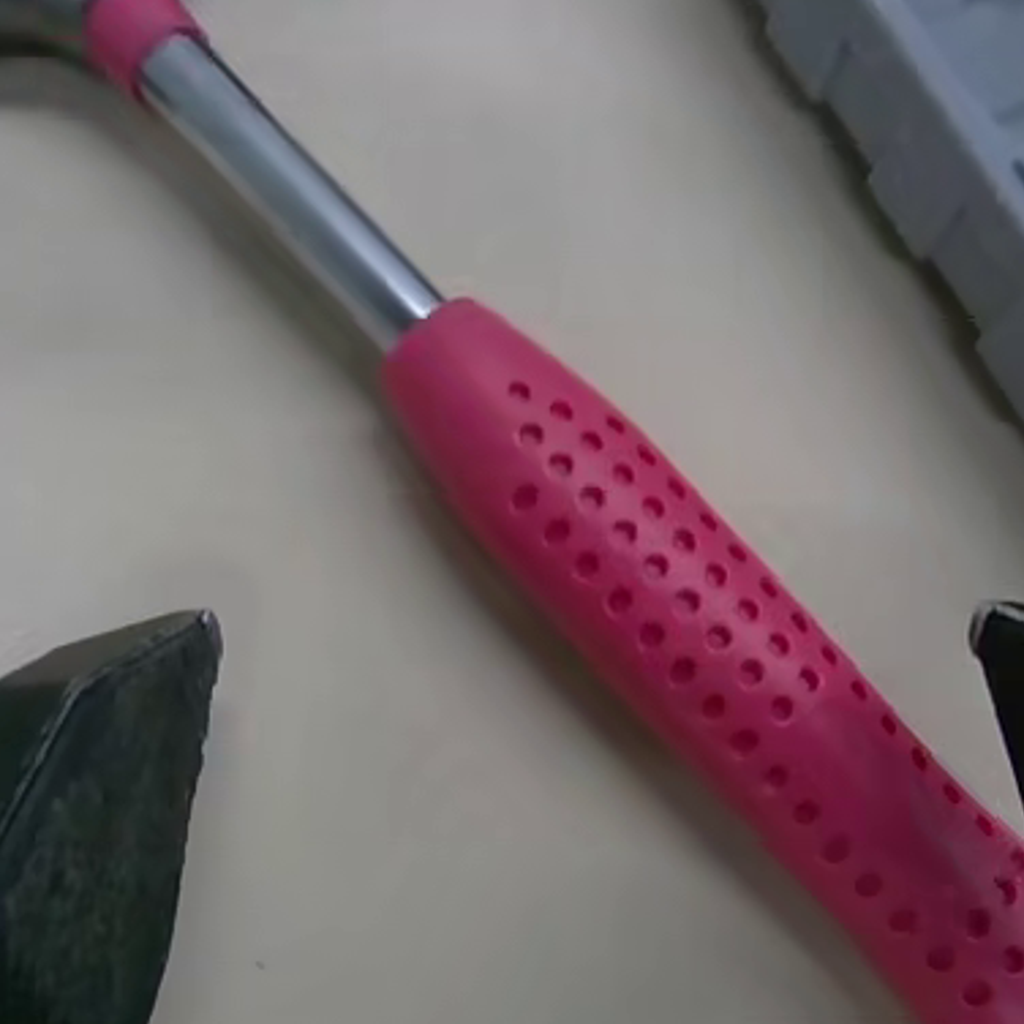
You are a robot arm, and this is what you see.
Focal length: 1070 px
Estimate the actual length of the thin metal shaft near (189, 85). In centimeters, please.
4.4

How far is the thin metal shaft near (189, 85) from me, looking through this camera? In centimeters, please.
12.0

